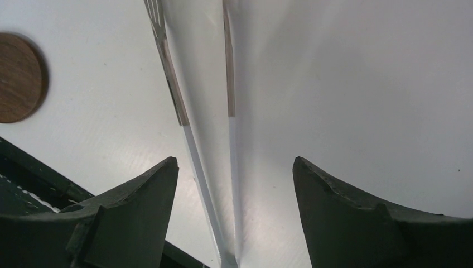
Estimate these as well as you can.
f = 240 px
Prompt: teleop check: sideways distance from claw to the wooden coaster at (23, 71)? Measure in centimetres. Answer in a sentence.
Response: With respect to the gripper tips, the lateral displacement of the wooden coaster at (23, 71) is 21.5 centimetres to the left.

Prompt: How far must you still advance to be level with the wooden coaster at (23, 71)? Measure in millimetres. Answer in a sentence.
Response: In the pointing direction, the distance still to close between the jaws and the wooden coaster at (23, 71) is 120 millimetres.

